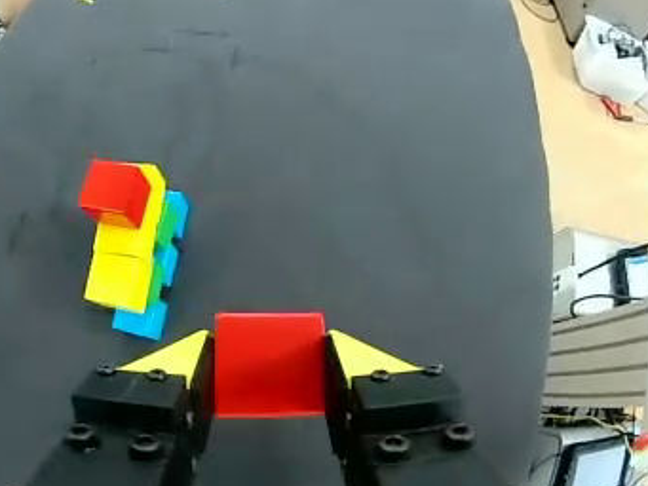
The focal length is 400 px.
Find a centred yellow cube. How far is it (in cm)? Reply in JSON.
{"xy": [120, 280], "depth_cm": 21.8}
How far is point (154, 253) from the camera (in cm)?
27.6
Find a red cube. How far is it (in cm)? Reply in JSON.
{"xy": [116, 190], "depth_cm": 21.2}
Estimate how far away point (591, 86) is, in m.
1.324
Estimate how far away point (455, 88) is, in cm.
38.4
